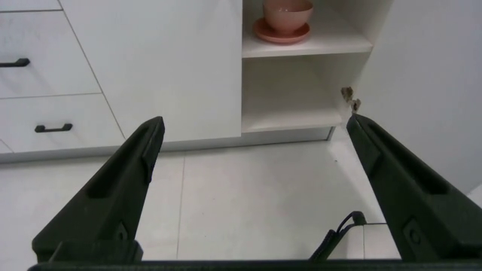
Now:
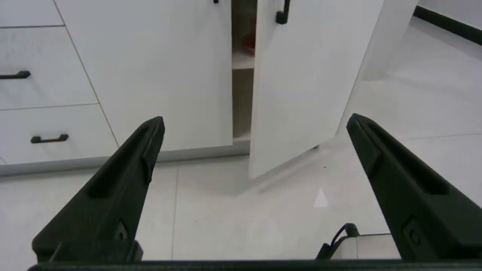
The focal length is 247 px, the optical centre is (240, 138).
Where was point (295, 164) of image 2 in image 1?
[305, 156]
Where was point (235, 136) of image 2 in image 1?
[244, 127]
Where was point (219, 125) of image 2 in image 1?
[227, 116]
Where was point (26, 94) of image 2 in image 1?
[27, 82]
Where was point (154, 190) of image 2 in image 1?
[161, 180]
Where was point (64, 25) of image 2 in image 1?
[62, 9]
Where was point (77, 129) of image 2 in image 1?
[82, 118]
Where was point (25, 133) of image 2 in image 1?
[28, 122]
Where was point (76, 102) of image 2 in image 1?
[79, 91]
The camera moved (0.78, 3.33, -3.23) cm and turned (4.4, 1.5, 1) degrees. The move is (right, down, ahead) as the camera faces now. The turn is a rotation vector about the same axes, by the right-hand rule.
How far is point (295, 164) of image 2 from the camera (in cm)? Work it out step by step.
Match in image 1: (305, 156)
Lens distortion: small
Without the rotation = (305, 156) rotated by (-4.4, -1.5, -1) degrees = (299, 174)
Parallax in y = 174 - 164 = 10 px
Pixels from centre = 174 - 138 = 36 px
Depth = (focal length · move down - pixels from centre · move ahead) / parallax = (247 · 3.33 - 36 · (-3.23)) / 10 = (822.51 - (-116.28)) / 10 = 938.79 / 10 = 93.9 cm
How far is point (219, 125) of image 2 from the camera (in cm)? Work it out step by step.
Match in image 1: (227, 116)
Lens distortion: small
Without the rotation = (227, 116) rotated by (-4.4, -1.5, -1) degrees = (220, 135)
Parallax in y = 135 - 125 = 10 px
Pixels from centre = 135 - 138 = -3 px
Depth = (focal length · move down - pixels from centre · move ahead) / parallax = (247 · 3.33 - (-3) · (-3.23)) / 10 = (822.51 - 9.69) / 10 = 812.82 / 10 = 81.3 cm
